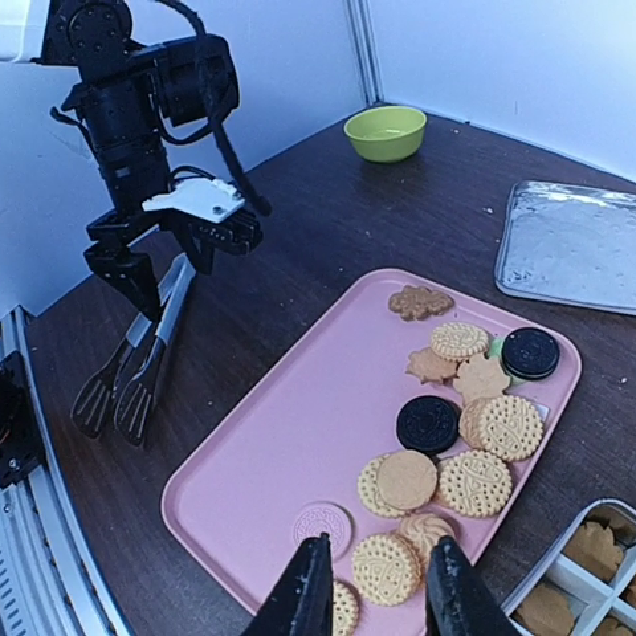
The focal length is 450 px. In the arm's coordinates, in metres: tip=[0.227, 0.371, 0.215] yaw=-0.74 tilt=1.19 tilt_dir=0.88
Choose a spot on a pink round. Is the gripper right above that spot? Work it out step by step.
Pink round: at (318, 517)
Where the gripper would land: (427, 623)
Error right in the picture: about -0.070 m
Error up in the picture: about 0.077 m
Picture right, in the arm's axes = (cos(yaw), sin(yaw)) = (cos(-0.74), sin(-0.74)) = (0.738, -0.674)
Picture up, in the arm's axes = (-sin(yaw), cos(yaw)) = (0.674, 0.738)
Move = error right * picture right + error up * picture up = -0.070 * (0.738, -0.674) + 0.077 * (0.674, 0.738) = (0.000, 0.104) m
New position = tip + move = (0.227, 0.371) + (0.000, 0.104) = (0.227, 0.475) m
Distance to move = sqrt(0.000^2 + 0.104^2) = 0.104 m
Lined up (within 0.02 m)? 0.104 >= 0.02, so no
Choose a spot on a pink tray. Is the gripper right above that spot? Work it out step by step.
Pink tray: at (292, 449)
Where the gripper would land: (427, 623)
Error right in the picture: about -0.094 m
Error up in the picture: about 0.133 m
Picture right, in the arm's axes = (cos(yaw), sin(yaw)) = (cos(-0.74), sin(-0.74)) = (0.738, -0.674)
Picture up, in the arm's axes = (-sin(yaw), cos(yaw)) = (0.674, 0.738)
Move = error right * picture right + error up * picture up = -0.094 * (0.738, -0.674) + 0.133 * (0.674, 0.738) = (0.020, 0.162) m
New position = tip + move = (0.227, 0.371) + (0.020, 0.162) = (0.247, 0.533) m
Distance to move = sqrt(0.020^2 + 0.162^2) = 0.163 m
Lined up (within 0.02 m)? 0.163 >= 0.02, so no
